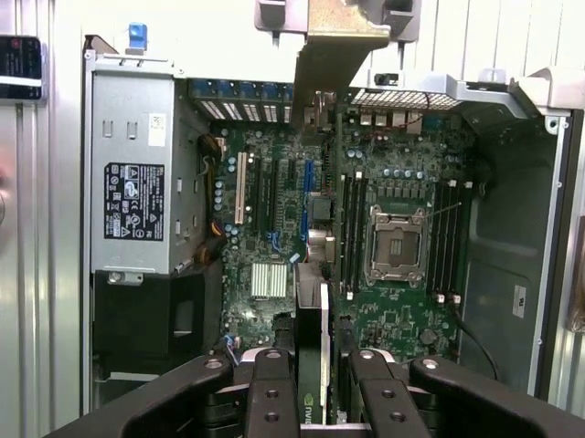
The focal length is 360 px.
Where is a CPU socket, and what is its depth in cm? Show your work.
Pixel: (395, 257)
Opposite edges: (394, 280), (397, 215)
Size in the image = √((397 − 394)² + (280 − 215)²) = 65 px
Actual size ≈ 8.3 cm
Depth = focal length × actual size / size in the image = 360 × 8.3 / 65 = 46.0 cm
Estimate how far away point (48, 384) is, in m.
0.463
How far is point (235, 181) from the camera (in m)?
0.437
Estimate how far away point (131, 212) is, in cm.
29.8
